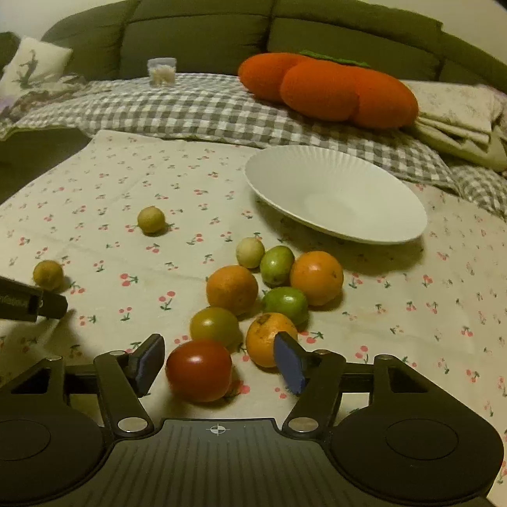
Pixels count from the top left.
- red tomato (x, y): (199, 369)
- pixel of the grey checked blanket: (179, 109)
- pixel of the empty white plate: (355, 172)
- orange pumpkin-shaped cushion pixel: (328, 88)
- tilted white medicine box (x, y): no tilted white medicine box in view
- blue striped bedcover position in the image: not found
